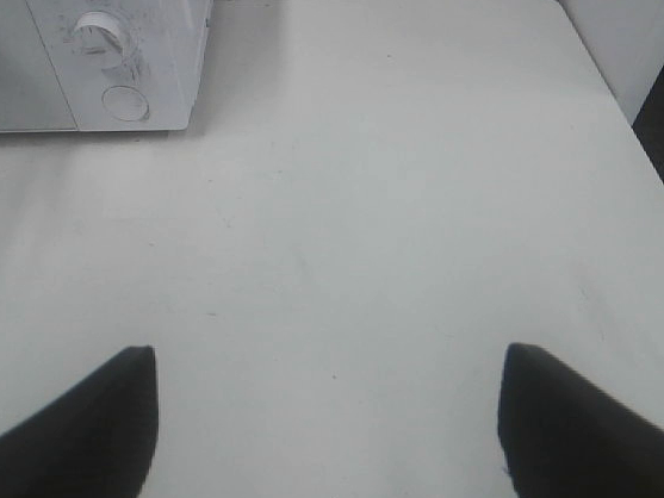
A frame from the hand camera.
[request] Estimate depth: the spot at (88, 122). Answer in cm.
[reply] Estimated at 50 centimeters.
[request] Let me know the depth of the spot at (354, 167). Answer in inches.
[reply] Close to 20 inches.
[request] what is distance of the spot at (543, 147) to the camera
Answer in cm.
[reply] The spot at (543, 147) sits about 53 centimeters away.
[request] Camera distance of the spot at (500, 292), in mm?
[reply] Estimated at 433 millimeters.
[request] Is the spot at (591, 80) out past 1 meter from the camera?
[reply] No
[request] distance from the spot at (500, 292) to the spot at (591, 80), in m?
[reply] Estimated: 0.29 meters.
